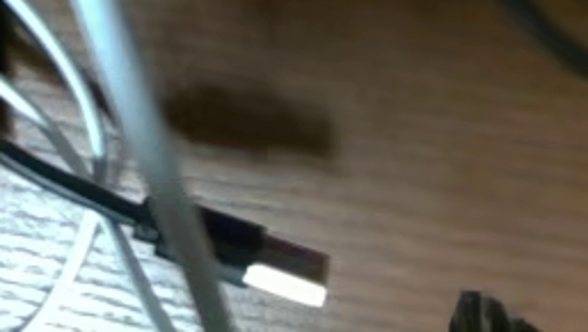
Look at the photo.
Question: distance camera the spot at (x=250, y=269)
Answer: About 139 mm.

Question: Identify whichever of the spot at (x=1, y=92) and the spot at (x=463, y=149) lies farther from the camera.
Answer: The spot at (x=463, y=149).

Question: From where this photo was taken, how far away is the spot at (x=332, y=149)?
Answer: About 156 mm.

Question: In three-dimensional space, how far apart are the spot at (x=250, y=269) and the spot at (x=463, y=149)?
Answer: About 52 mm.

Question: How far do you reckon the spot at (x=3, y=35) is from the spot at (x=1, y=92)?
Answer: About 16 mm.

